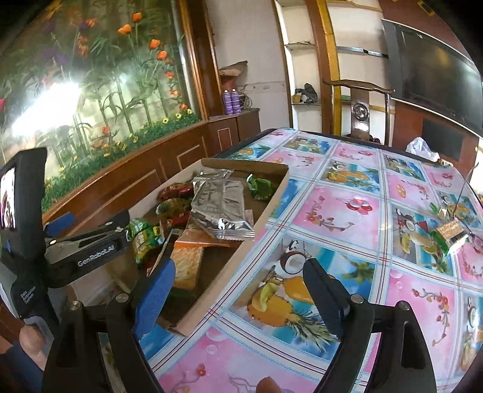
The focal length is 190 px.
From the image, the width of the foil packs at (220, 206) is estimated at 6 centimeters.
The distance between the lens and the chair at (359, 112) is 82 centimeters.
